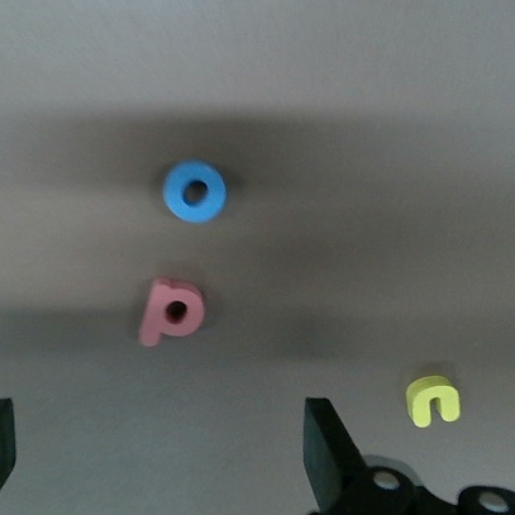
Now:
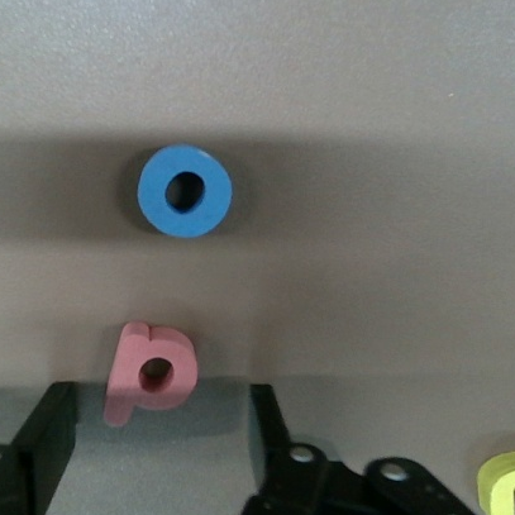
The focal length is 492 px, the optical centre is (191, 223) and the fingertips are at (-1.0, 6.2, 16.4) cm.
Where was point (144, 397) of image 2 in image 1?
[167, 327]
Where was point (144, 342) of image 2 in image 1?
[168, 290]
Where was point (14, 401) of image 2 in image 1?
[69, 321]
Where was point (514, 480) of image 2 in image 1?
[430, 393]
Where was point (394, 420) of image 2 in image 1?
[351, 349]
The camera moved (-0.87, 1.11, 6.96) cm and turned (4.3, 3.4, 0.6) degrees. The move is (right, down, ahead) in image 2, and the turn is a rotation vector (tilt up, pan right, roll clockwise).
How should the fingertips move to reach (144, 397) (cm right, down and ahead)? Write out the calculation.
Match in image 1: (167, 327)
Lens distortion: small
With the camera's turn undone = (167, 327) rotated by (-4.3, -3.4, -0.6) degrees = (138, 367)
Disparity in y = 367 - 397 = -30 px
Pixels from centre = 367 - 223 = 144 px
Depth = (focal length * move down - pixels from centre * move ahead) / disparity = (492 * 1.11 - 144 * 6.96) / (-30) = (546.12 - 1002.24) / (-30) = -456.12 / (-30) = 15.2 cm
Right of the camera = (x - centre x) * depth / focal length = (144 - 191) * 15.2 / 492 = -1.5 cm
Down from the camera = (y - centre y) * depth / focal length = (397 - 223) * 15.2 / 492 = 5.4 cm
From the fingertips = (right, down, depth) - fingertips = (-1.5, 5.4, 15.2) - (-1.0, 6.2, 16.4) = (-0.5, -0.8, -1.2) cm
Is that point where the fingertips would close? yes
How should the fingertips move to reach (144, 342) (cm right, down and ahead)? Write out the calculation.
Match in image 1: (168, 290)
Lens distortion: small
With the camera's turn undone = (168, 290) rotated by (-4.3, -3.4, -0.6) degrees = (139, 329)
Disparity in y = 329 - 342 = -13 px
Pixels from centre = 329 - 223 = 106 px
Depth = (focal length * move down - pixels from centre * move ahead) / disparity = (492 * 1.11 - 106 * 6.96) / (-13) = (546.12 - 737.76) / (-13) = -191.64 / (-13) = 14.7 cm
Right of the camera = (x - centre x) * depth / focal length = (144 - 191) * 14.7 / 492 = -1.4 cm
Down from the camera = (y - centre y) * depth / focal length = (342 - 223) * 14.7 / 492 = 3.6 cm
From the fingertips = (right, down, depth) - fingertips = (-1.4, 3.6, 14.7) - (-1.0, 6.2, 16.4) = (-0.4, -2.6, -1.7) cm
Is that point where the fingertips would close? no
